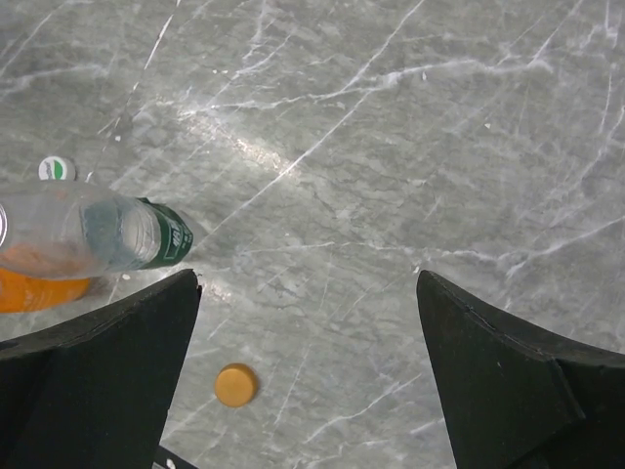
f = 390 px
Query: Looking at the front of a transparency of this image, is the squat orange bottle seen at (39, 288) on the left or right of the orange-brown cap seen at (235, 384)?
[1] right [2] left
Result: 2
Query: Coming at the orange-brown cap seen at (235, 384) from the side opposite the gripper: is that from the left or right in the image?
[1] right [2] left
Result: 2
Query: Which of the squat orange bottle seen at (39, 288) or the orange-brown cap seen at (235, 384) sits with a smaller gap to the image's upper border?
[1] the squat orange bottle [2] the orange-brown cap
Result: 1
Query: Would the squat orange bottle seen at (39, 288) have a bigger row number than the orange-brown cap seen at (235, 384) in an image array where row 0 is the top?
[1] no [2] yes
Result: 1
